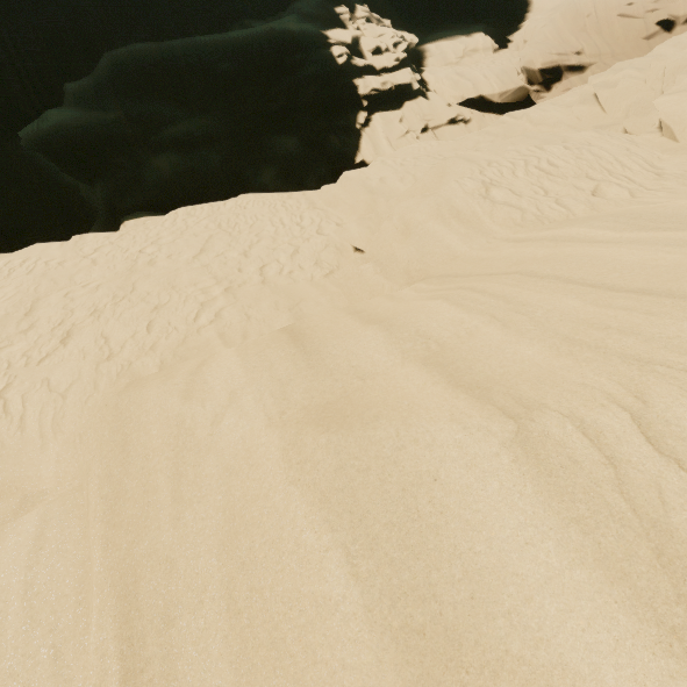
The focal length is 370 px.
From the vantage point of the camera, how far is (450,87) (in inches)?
780

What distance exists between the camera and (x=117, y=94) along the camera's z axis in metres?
15.7

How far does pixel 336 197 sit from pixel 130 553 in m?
11.0

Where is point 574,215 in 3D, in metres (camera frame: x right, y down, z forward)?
(3.33, -1.84, 5.44)

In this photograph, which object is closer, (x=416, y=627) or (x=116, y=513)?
(x=416, y=627)

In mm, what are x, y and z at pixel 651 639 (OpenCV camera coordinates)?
(1096, 1056, 1354)

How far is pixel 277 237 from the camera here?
10172 mm

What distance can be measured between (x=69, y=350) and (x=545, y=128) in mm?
13146

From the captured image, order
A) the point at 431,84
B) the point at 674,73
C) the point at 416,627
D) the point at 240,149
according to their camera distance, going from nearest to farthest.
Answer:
1. the point at 416,627
2. the point at 674,73
3. the point at 240,149
4. the point at 431,84

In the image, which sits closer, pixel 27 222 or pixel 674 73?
pixel 674 73

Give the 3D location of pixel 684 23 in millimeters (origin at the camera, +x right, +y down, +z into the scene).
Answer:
(18447, -17338, 20597)

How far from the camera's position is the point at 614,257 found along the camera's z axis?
361cm

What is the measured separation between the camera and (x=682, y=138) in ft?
22.4

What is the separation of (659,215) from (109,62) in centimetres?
2077

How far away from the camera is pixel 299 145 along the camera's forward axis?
17.6 m

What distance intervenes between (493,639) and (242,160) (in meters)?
19.0

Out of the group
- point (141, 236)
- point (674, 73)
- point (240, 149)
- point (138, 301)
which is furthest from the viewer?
point (240, 149)

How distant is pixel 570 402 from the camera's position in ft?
6.38

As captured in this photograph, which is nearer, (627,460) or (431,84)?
(627,460)

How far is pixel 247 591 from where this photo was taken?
1.89 m

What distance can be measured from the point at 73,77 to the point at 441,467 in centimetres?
2348

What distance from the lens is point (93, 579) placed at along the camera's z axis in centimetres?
242

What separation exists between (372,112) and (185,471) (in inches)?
805
